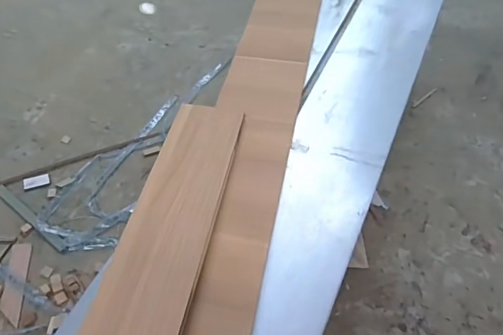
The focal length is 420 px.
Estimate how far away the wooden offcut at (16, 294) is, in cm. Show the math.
Opposite edges: (26, 242), (13, 327)
Real span ≈ 33.0 cm
Span in pixels = √((26 - 13)² + (327 - 242)²) = 86 px
Depth = focal length · real span / span in pixels = 420 · 33.0 / 86 = 161.2 cm
